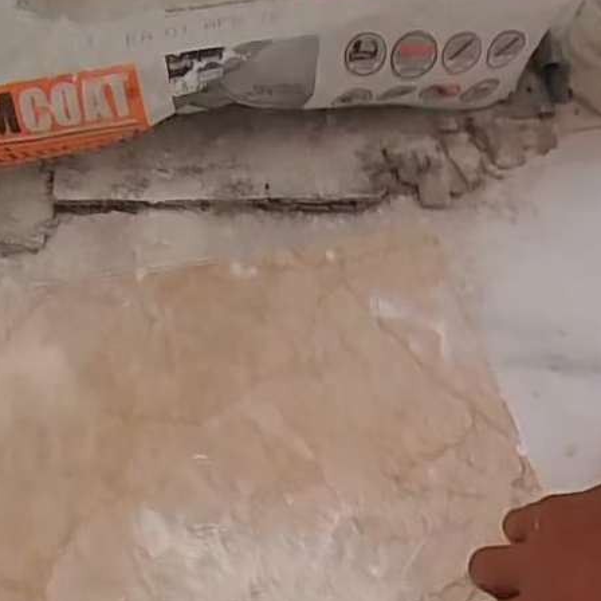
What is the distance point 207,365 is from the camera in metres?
0.495

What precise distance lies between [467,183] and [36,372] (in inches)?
13.11

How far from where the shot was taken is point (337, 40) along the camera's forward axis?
1.644ft

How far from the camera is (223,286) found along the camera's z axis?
0.523m

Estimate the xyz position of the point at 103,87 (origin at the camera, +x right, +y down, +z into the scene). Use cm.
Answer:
(-12.5, -13.5, 47.9)

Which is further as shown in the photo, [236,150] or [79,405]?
[236,150]

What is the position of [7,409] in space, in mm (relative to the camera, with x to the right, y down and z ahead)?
(-178, 66, 474)

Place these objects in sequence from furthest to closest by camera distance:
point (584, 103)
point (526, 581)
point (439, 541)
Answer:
1. point (584, 103)
2. point (439, 541)
3. point (526, 581)

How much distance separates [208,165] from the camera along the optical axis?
1.849 ft

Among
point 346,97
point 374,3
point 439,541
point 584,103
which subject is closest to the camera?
point 439,541

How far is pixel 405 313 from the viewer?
521mm

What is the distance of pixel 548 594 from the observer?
33.3 cm

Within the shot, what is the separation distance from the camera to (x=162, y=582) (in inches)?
16.88

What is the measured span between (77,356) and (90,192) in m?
0.125

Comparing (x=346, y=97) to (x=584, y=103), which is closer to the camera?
(x=346, y=97)

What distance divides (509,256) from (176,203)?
240 mm

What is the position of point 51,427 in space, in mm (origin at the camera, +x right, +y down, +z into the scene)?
(-149, 75, 468)

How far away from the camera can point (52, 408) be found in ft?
1.555

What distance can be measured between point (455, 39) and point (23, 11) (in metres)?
0.295

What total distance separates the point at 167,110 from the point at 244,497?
243mm

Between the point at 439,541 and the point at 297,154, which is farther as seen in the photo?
the point at 297,154

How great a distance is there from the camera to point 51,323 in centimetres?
50.2

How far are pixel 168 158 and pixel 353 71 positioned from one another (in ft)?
0.495
